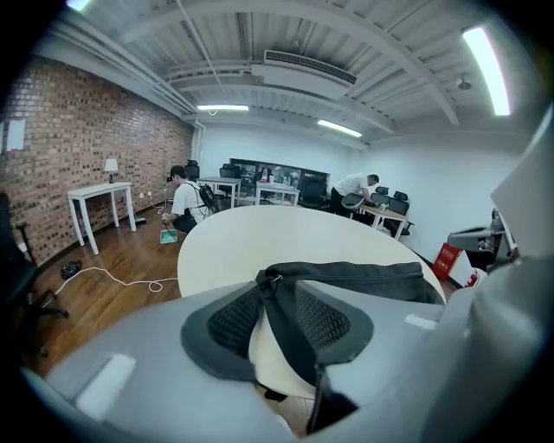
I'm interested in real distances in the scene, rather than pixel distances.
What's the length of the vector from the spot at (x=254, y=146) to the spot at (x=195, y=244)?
It comes to 14.1 ft.
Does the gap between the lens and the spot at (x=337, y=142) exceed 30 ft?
No
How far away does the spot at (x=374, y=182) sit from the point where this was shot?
Around 6.4 ft.
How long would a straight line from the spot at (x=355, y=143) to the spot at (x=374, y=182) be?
Somewhere around 8.0 ft.
